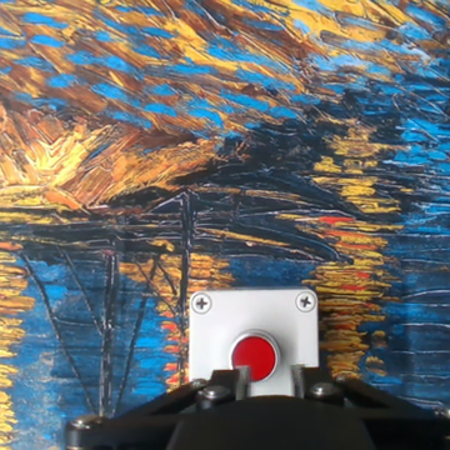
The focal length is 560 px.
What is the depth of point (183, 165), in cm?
38.2
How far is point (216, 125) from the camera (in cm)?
38.5
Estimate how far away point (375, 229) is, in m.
0.382
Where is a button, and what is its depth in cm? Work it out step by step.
Location: (255, 354)
Edge pixels: (237, 342), (274, 369)
Size in pixels = sqrt((274 - 237)**2 + (369 - 342)**2) = 46 px
True size ~ 2.3 cm
Depth = focal length * true size / size in pixels = 560 * 2.3 / 46 = 28.0 cm
